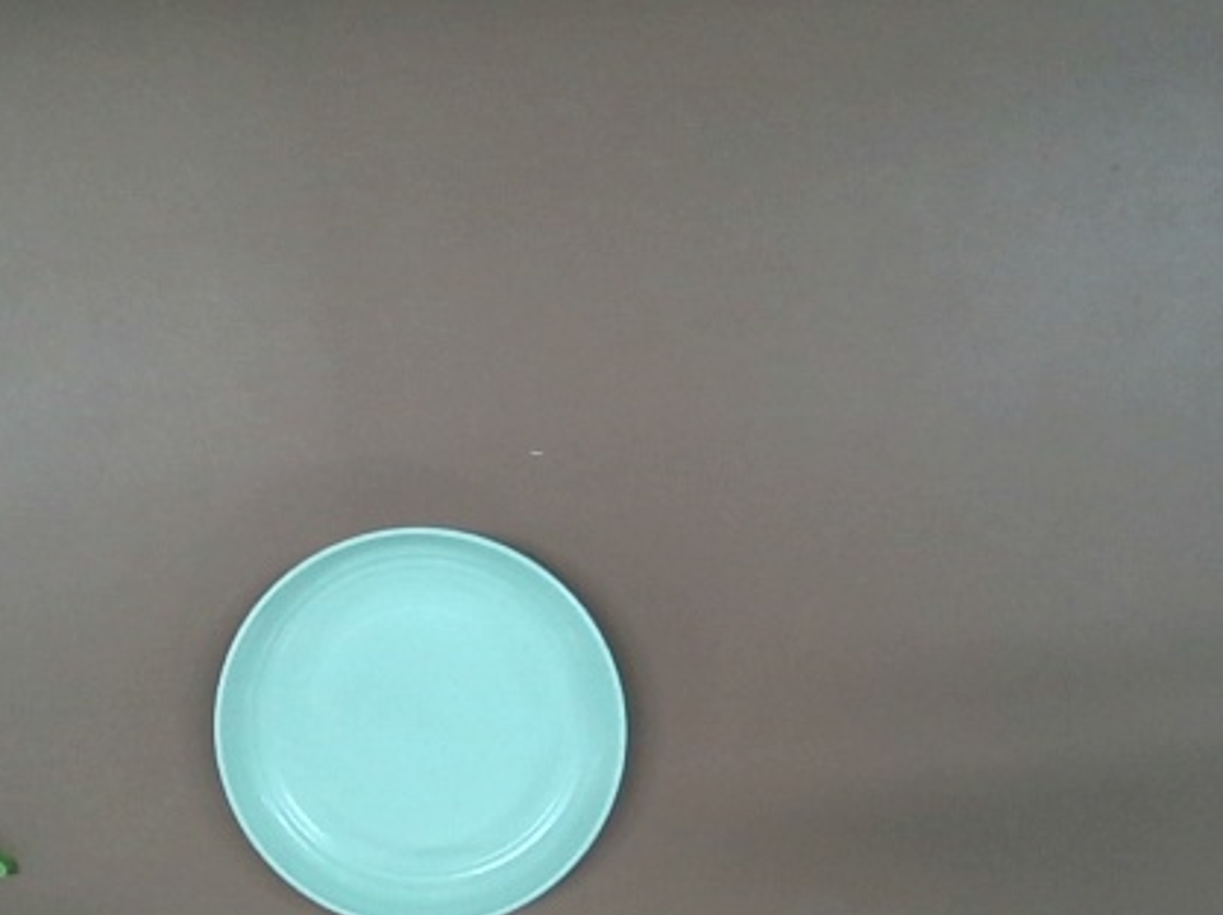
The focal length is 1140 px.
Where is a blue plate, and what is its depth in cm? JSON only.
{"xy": [423, 719], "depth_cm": 56.8}
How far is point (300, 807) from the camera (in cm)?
57.4
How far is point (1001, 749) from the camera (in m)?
0.559
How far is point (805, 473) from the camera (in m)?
0.547
